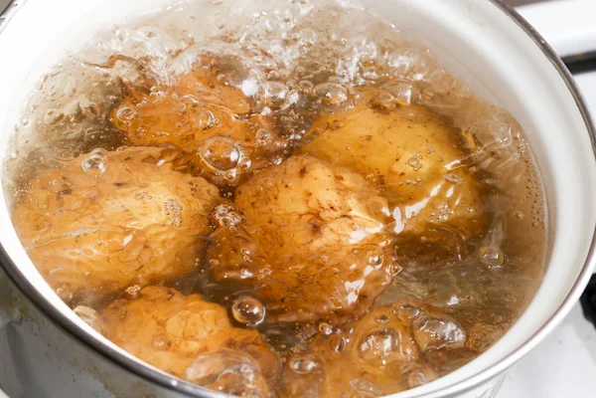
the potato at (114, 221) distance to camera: 34 cm
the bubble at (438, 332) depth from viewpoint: 33 cm
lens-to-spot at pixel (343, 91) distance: 41 cm
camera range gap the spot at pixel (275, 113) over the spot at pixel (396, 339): 7 cm
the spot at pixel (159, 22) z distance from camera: 41 cm
